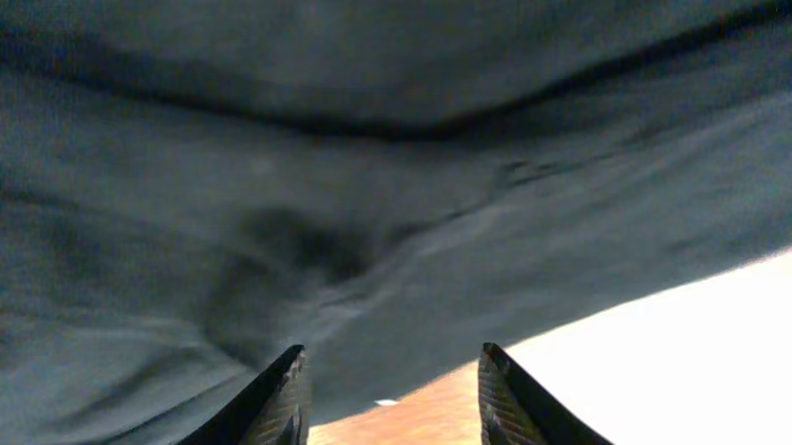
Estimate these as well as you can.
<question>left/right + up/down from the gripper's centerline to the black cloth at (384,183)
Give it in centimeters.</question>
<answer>left by 0.3, up by 2.9</answer>
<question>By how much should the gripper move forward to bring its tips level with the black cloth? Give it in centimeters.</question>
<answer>4.4</answer>
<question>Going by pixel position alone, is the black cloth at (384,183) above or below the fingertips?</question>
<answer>above</answer>
